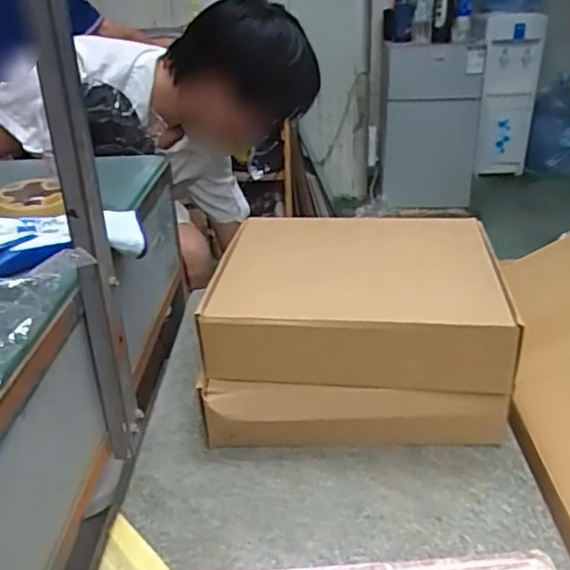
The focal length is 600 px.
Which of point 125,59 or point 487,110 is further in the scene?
point 487,110

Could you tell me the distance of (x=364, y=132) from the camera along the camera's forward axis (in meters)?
2.498

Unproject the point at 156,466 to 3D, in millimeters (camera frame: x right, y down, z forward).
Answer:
(-140, 197, 656)

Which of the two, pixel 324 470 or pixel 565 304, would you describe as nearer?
pixel 324 470

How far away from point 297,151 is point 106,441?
5.294 feet

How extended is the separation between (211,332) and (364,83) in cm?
199.5

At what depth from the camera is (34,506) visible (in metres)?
0.504

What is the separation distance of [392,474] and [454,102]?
2.015 metres

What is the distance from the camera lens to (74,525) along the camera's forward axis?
52.1cm

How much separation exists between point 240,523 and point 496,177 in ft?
8.306

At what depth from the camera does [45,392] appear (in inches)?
18.81

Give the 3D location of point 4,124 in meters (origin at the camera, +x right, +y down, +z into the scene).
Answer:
(-0.467, -0.266, 0.963)

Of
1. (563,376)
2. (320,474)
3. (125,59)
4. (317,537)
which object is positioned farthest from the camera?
(125,59)

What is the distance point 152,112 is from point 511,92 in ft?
6.911

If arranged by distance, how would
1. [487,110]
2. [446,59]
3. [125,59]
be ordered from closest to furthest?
[125,59] < [446,59] < [487,110]

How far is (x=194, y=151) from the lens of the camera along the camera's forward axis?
46.54 inches

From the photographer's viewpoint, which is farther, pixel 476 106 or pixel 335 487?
pixel 476 106

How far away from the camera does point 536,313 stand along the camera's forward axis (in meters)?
0.808

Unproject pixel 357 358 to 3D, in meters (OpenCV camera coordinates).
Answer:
(0.075, 0.076, 0.624)

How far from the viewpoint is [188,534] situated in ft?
1.897

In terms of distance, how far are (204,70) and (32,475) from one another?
0.728 meters

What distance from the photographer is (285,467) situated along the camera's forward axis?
64.6 centimetres

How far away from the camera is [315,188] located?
2129 mm
